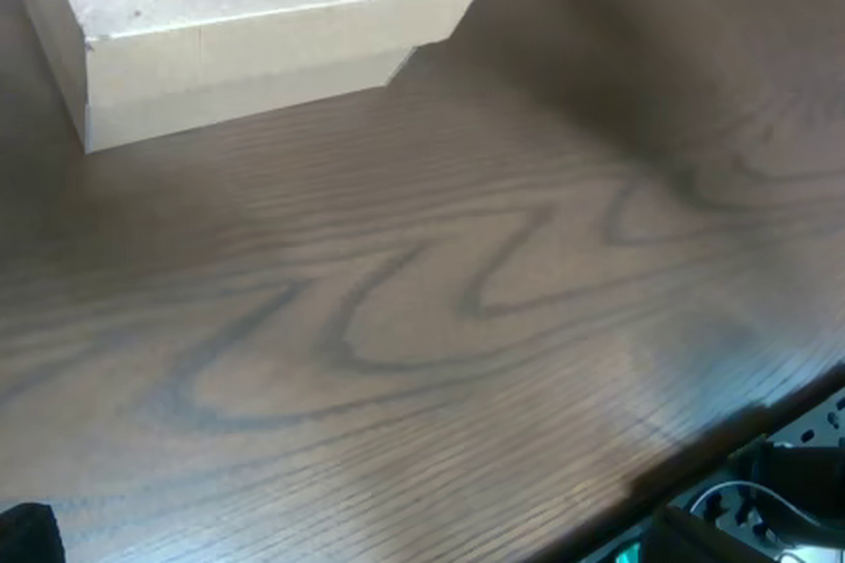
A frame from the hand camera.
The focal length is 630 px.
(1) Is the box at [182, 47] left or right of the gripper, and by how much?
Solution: 2.6 inches left.
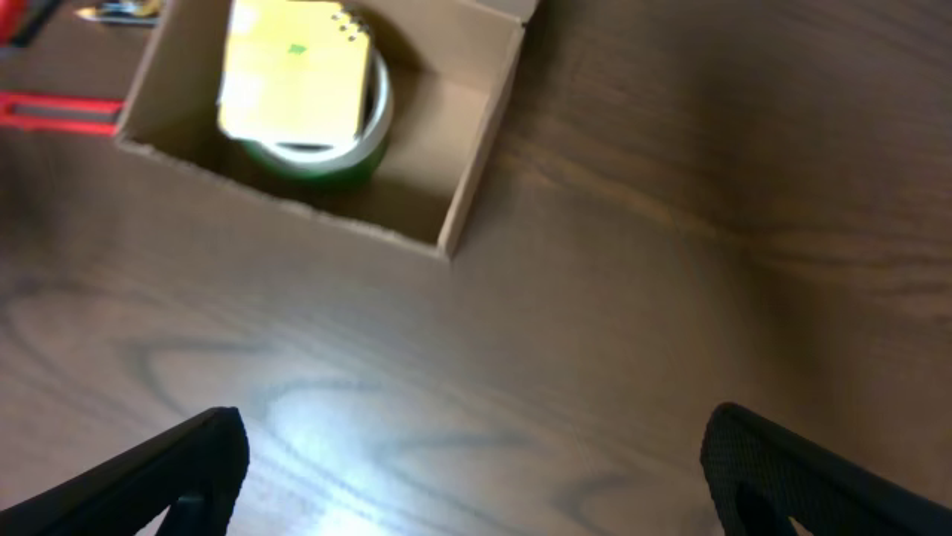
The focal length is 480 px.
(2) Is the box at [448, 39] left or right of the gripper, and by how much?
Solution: 0.7 inches left.
